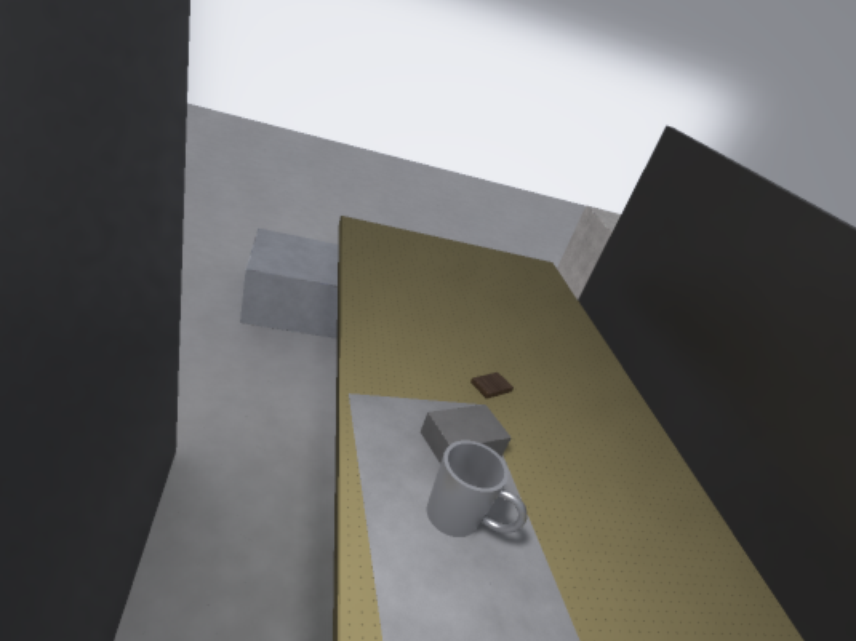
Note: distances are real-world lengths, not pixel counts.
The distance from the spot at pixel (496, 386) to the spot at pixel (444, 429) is 7.6 in.
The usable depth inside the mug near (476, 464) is 3.1 in.
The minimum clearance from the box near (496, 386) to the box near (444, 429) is 2.6 in.
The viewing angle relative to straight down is 60°.
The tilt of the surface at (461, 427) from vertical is 90°.
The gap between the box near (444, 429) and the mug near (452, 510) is 1.4 in.
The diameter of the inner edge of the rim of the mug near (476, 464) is 2.6 in.
